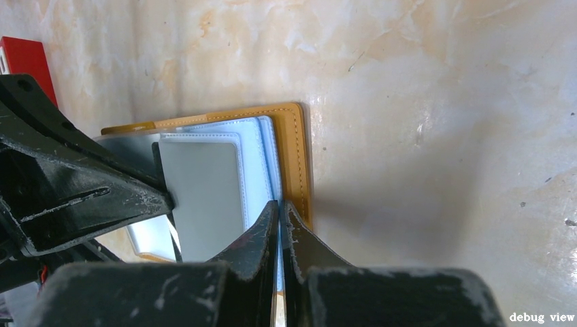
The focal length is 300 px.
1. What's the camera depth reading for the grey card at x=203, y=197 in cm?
16.9 centimetres
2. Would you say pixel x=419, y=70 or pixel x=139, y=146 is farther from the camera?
Pixel x=139, y=146
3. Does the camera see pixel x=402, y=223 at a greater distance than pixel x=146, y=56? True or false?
False
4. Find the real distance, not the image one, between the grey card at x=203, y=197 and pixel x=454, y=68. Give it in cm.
13.6 centimetres
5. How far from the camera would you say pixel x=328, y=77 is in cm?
13.2 centimetres
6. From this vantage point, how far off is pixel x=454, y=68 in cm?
10.4 centimetres
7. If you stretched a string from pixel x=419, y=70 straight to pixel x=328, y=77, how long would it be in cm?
3.8 centimetres
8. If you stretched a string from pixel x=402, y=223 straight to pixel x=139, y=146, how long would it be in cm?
16.1 centimetres
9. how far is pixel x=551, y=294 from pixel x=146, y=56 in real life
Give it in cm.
25.3 centimetres
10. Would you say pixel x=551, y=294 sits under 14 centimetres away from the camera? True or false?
True
